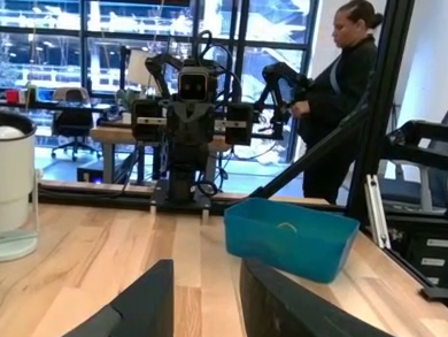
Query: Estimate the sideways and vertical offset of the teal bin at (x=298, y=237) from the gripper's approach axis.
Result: Right by 158 millimeters; down by 158 millimeters
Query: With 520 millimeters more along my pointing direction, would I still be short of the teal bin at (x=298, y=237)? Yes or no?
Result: No
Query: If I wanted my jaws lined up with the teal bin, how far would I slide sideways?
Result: Right by 158 millimeters
